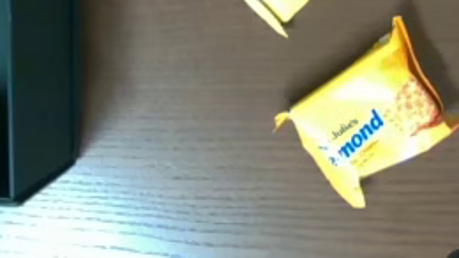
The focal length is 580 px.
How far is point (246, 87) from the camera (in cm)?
30.0
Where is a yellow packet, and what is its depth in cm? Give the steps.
Pixel: (371, 121)
Endpoints: (317, 163), (423, 75)
Apparent size = sqrt((423 - 317)^2 + (163 - 75)^2) = 138 px
Real size: about 6.3 cm
Distance = focal length * real size / apparent size = 580 * 6.3 / 138 = 26.5 cm
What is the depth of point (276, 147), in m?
0.301
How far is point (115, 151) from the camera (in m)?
0.317
